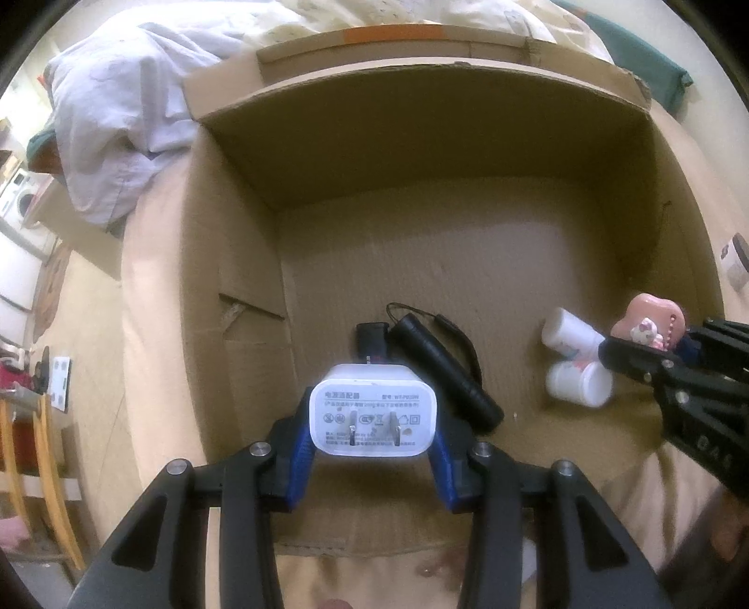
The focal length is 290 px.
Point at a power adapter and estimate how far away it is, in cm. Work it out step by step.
Position in the image: (373, 412)
Edge pixels: (308, 409), (437, 412)
Apparent span = sqrt((437 - 308)**2 + (412 - 409)**2) = 129 px
Actual span ~ 4.1 cm
Distance from the camera = focal length * actual span / apparent span = 290 * 4.1 / 129 = 9.2 cm
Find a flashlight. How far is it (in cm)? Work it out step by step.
Position in the image: (445, 370)
Edge pixels: (438, 381), (460, 362)
Apparent span = sqrt((460 - 438)**2 + (381 - 362)**2) = 29 px
Actual span ~ 1.6 cm
Distance from the camera = focal length * actual span / apparent span = 290 * 1.6 / 29 = 16.0 cm
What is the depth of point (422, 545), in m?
0.072
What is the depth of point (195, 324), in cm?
8.5
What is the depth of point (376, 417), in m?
0.086
